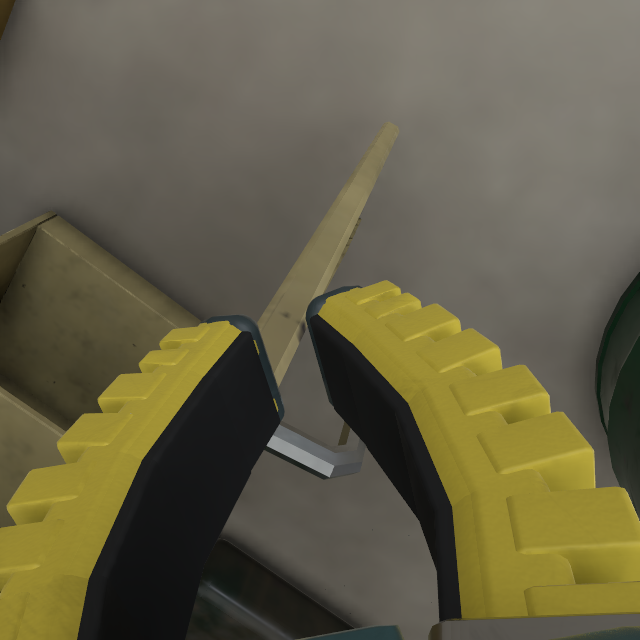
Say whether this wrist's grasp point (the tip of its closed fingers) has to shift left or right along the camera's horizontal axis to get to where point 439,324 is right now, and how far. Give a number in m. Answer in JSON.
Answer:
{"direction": "right", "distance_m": 0.027}

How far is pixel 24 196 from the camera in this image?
88.7 centimetres

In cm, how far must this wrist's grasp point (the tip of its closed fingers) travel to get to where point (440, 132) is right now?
65.3

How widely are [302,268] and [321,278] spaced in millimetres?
11

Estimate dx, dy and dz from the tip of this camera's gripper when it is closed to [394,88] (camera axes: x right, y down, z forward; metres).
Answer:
(0.094, -0.283, 0.578)

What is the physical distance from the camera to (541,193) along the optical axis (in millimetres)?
739

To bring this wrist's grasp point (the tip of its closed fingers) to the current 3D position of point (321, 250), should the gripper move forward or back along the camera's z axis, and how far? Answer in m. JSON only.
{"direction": "forward", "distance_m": 0.194}

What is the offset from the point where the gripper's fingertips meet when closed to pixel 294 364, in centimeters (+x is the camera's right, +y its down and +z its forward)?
(-3.3, 5.8, 78.5)

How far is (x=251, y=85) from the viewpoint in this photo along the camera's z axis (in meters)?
0.750

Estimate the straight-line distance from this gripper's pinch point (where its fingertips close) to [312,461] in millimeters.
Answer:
119

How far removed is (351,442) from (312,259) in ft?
0.341

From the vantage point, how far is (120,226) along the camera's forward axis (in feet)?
2.878

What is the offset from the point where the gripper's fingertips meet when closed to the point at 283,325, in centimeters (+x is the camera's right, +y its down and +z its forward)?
(-1.0, -0.8, 11.8)

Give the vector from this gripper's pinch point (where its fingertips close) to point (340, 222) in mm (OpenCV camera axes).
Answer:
(19, -71, 239)

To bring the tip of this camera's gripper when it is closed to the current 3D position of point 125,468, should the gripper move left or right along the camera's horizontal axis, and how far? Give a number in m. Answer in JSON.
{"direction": "left", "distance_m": 0.025}

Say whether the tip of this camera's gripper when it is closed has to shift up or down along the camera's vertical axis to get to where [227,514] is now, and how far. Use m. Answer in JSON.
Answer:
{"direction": "down", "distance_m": 0.028}

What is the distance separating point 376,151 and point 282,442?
0.375 meters

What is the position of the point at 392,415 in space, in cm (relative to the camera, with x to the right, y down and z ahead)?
(1.2, 1.5, 9.8)

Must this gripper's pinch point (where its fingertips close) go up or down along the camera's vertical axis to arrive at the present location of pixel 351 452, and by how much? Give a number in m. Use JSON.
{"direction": "down", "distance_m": 0.046}

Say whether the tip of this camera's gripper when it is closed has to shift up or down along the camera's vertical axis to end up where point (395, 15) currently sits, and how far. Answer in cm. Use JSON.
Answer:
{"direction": "up", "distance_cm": 35.2}
